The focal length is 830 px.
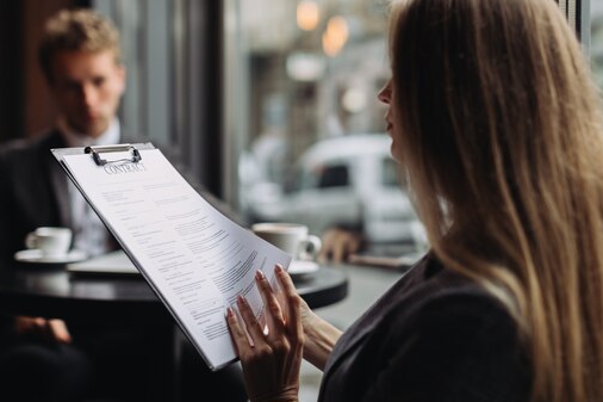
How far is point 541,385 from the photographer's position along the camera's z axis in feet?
2.64

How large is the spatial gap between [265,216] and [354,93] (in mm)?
2049

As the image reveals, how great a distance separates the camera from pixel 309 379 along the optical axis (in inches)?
59.7

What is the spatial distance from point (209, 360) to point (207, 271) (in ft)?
0.41

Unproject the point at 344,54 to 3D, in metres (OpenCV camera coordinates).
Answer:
(0.48, -1.61, 9.04)

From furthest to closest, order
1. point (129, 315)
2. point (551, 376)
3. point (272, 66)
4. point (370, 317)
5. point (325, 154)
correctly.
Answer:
point (272, 66) > point (325, 154) > point (129, 315) > point (370, 317) > point (551, 376)

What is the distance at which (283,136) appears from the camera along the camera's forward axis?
1043 cm

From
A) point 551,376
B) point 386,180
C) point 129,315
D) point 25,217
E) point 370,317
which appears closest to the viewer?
point 551,376

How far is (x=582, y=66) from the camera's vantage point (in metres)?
0.90

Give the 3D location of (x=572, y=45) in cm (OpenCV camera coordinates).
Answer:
(29, -17, 89)

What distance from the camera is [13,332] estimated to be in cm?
200

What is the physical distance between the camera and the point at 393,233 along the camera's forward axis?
141 inches

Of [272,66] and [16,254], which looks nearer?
[16,254]

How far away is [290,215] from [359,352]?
6.51m

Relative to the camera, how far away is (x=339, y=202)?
6566mm

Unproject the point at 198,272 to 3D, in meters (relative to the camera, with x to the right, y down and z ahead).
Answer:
(-0.13, 0.09, 1.08)

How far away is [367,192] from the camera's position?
6285mm

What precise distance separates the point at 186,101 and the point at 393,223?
52.7 inches

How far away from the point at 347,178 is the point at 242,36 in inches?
136

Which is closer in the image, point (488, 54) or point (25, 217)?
point (488, 54)

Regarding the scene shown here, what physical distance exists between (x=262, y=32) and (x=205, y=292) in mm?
11840

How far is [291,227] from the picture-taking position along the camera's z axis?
1.81m

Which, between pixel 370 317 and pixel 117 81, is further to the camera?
pixel 117 81
